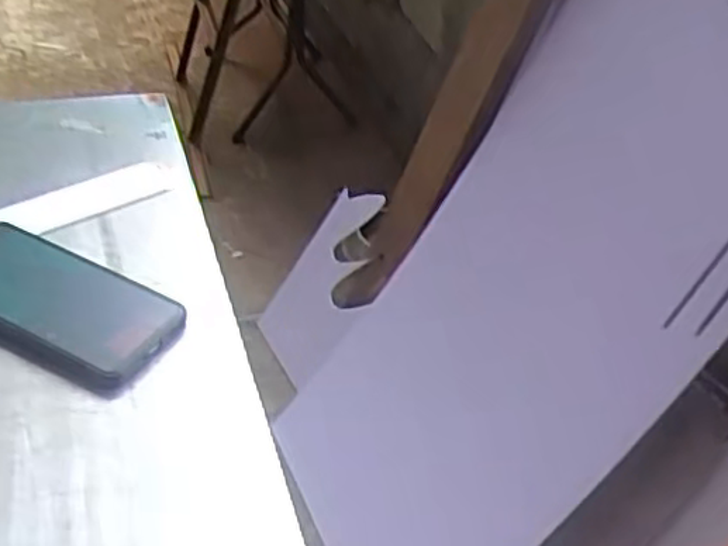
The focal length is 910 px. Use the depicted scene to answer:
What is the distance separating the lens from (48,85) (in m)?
2.750

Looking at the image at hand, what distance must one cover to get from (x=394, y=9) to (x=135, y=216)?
4.941 ft

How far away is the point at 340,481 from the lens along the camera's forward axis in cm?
153.3

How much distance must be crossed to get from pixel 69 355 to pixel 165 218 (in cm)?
15.7

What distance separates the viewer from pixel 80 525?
46.1 centimetres

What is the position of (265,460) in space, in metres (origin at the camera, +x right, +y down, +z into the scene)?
(-0.054, 0.104, 0.501)

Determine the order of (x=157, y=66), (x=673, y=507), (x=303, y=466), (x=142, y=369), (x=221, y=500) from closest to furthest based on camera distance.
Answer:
1. (x=221, y=500)
2. (x=142, y=369)
3. (x=673, y=507)
4. (x=303, y=466)
5. (x=157, y=66)

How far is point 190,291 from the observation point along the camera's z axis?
59.8 cm

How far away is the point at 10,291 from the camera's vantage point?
0.565 m

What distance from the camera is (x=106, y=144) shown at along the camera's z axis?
76.8cm

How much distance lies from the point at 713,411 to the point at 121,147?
0.719m

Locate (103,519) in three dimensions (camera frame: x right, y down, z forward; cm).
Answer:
(-13.4, 12.7, 46.5)

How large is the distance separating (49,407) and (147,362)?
6.1 centimetres

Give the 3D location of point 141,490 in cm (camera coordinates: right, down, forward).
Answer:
(-11.8, 11.6, 48.2)

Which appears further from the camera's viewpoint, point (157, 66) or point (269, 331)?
point (157, 66)

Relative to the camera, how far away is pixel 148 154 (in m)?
0.766

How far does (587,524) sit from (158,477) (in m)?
0.762

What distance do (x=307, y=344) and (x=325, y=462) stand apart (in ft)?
0.667

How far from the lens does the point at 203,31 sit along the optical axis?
8.402 feet

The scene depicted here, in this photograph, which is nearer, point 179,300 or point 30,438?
point 30,438

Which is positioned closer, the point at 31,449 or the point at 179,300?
the point at 31,449

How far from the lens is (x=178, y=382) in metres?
0.542

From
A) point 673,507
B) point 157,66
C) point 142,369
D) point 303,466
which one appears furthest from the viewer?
point 157,66
